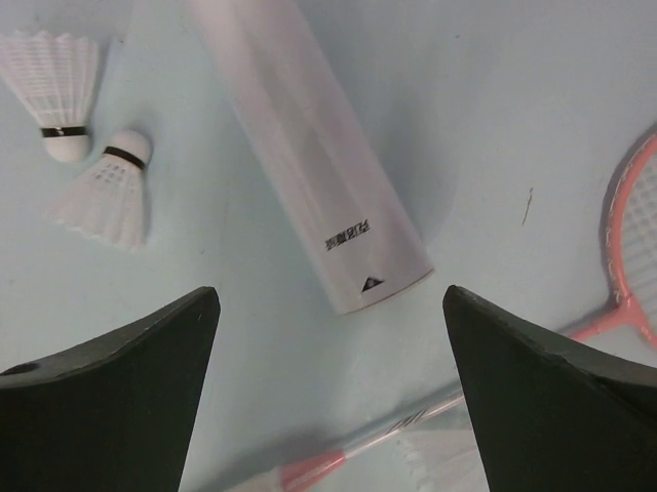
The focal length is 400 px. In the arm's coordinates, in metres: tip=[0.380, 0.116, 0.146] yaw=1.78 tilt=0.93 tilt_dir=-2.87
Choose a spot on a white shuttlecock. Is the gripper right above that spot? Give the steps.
White shuttlecock: pixel (48, 71)
Going straight down, the gripper lands at: (341, 285)
Offset right in the image ≈ -0.183 m
Offset up in the image ≈ 0.131 m
Image right, in the arm's axes = (cos(yaw), sin(yaw)) = (cos(1.78), sin(1.78)) = (-0.208, 0.978)
Image up, in the arm's axes = (-sin(yaw), cos(yaw)) = (-0.978, -0.208)
Move = offset right × image right + offset up × image up = -0.183 × (-0.208, 0.978) + 0.131 × (-0.978, -0.208) = (-0.090, -0.206) m
New position = tip + move = (0.380, 0.116) + (-0.090, -0.206) = (0.290, -0.090) m
Length of the move = √((-0.090)² + (-0.206)²) = 0.225 m
Lined up (within 0.02 m)? 0.225 ≥ 0.02, so no
